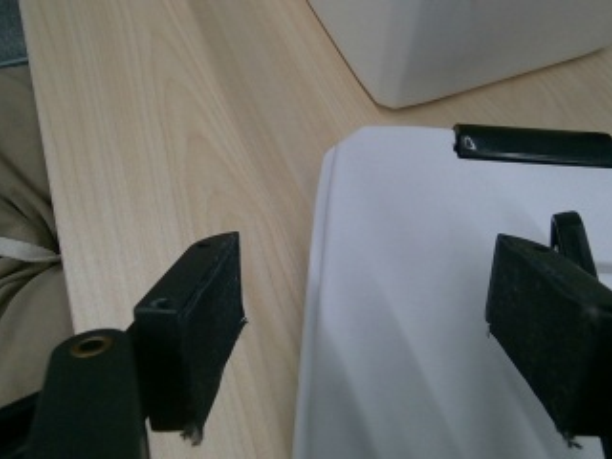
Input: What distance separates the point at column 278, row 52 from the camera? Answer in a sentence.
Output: The point at column 278, row 52 appears at a camera distance of 24.0 centimetres.
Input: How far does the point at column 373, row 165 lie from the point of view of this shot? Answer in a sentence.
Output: The point at column 373, row 165 is at a depth of 16.9 centimetres.
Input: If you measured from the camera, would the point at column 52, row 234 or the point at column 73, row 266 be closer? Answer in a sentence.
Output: In this photo, of the point at column 52, row 234 and the point at column 73, row 266, the one closer to the camera is the point at column 73, row 266.
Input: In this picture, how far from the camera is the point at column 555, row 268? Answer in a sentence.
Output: The distance from the camera to the point at column 555, row 268 comes out to 7.9 centimetres.
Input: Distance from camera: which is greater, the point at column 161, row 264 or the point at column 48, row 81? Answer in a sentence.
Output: Ranking the point at column 161, row 264 and the point at column 48, row 81 by depth, the farther comes out as the point at column 48, row 81.
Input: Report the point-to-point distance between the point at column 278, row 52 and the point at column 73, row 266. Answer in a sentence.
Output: Measured in 3D, the distance from the point at column 278, row 52 to the point at column 73, row 266 is 15.6 centimetres.
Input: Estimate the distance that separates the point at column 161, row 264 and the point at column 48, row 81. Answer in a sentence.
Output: Taking depth into account, the point at column 161, row 264 and the point at column 48, row 81 are 13.4 centimetres apart.
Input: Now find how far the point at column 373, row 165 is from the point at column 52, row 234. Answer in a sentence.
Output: Taking depth into account, the point at column 52, row 234 and the point at column 373, row 165 are 25.4 centimetres apart.
